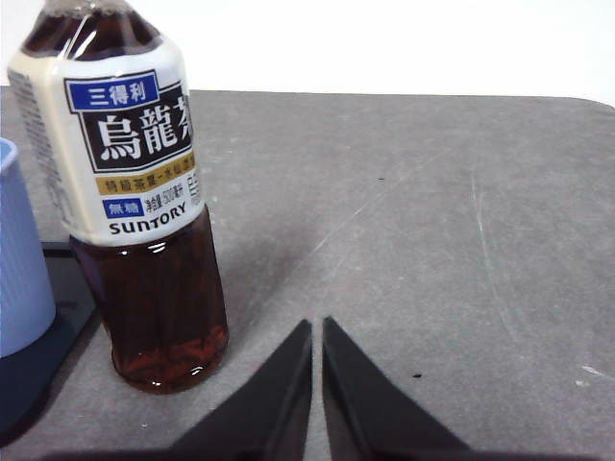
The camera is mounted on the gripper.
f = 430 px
> What's the camera depth reading for the surface at (593, 443), in m?
I'd estimate 0.21 m.
> Locate a dark tea bottle with one point.
(145, 212)
> Estimate the real-world distance between the surface at (247, 157) and the surface at (392, 65). Answer in m.
I'd say 0.31 m.
